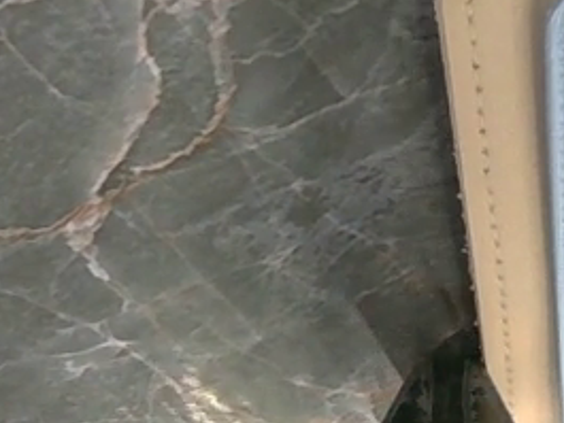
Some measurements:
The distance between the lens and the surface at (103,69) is 12 centimetres.
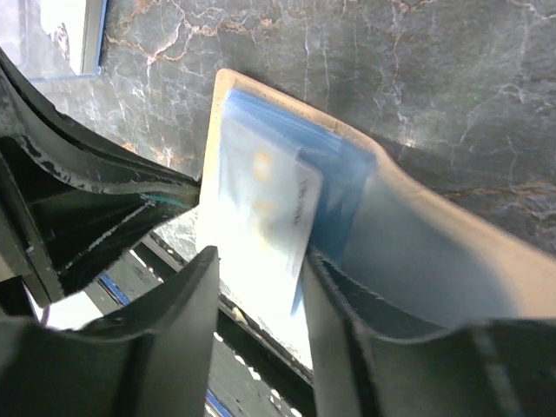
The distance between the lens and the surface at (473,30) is 10 centimetres.
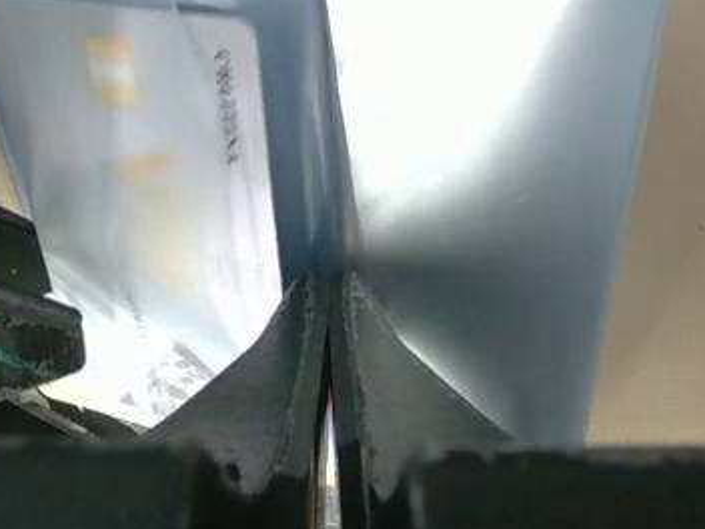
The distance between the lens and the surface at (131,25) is 14 centimetres.
